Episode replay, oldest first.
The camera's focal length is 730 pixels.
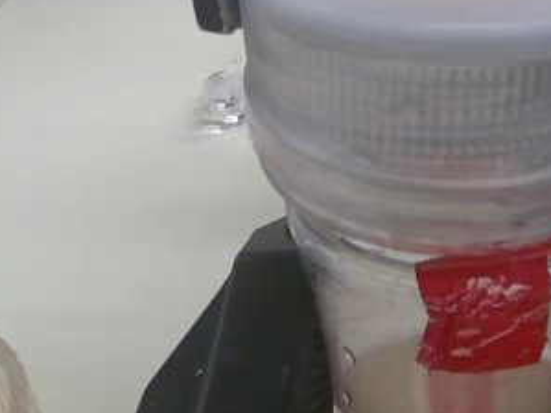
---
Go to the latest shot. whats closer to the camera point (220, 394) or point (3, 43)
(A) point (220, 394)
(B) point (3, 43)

A

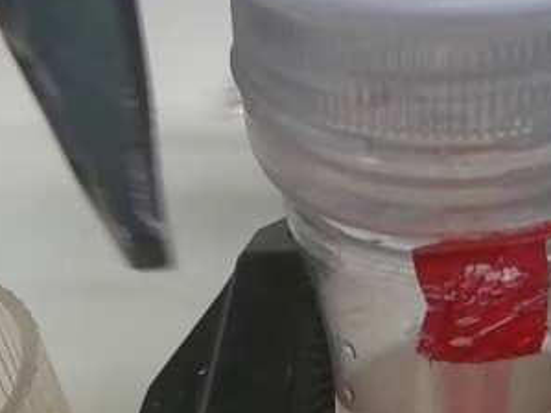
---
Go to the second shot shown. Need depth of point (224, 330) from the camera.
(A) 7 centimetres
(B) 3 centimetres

A

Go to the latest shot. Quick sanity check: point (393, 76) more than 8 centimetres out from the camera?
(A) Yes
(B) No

B

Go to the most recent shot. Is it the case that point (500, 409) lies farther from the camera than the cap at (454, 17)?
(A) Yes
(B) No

A

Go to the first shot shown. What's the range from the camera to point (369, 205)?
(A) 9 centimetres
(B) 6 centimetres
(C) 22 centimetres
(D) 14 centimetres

B

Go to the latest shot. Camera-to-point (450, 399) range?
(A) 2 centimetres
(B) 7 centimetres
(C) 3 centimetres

B

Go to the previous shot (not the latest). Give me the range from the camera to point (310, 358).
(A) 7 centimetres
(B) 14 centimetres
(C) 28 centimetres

A

